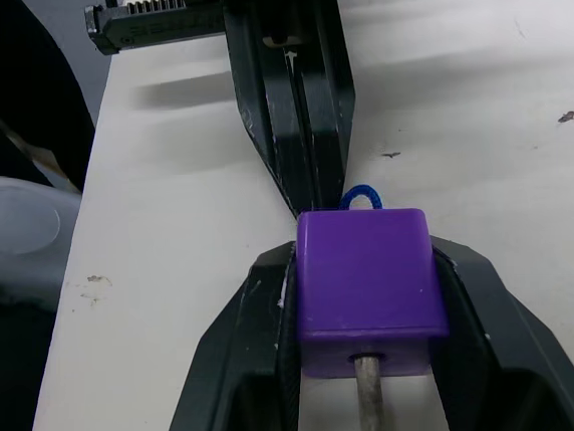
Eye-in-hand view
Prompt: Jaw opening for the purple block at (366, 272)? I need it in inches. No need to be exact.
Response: 1 inch

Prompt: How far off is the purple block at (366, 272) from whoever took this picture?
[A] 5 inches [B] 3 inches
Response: B

